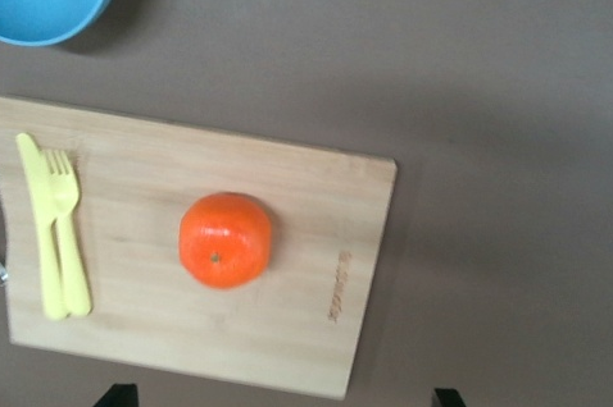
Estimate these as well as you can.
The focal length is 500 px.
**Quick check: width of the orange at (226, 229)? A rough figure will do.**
Looks like 0.07 m.

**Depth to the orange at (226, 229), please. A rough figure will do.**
Its depth is about 0.37 m.

